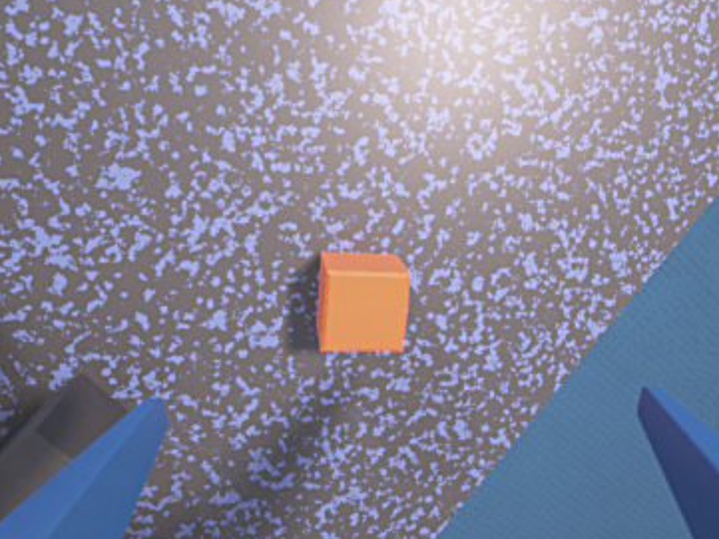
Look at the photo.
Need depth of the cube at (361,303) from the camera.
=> 0.207m
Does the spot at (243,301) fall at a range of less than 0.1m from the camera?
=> No
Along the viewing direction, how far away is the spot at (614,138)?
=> 0.238m
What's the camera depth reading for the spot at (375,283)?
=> 0.206m
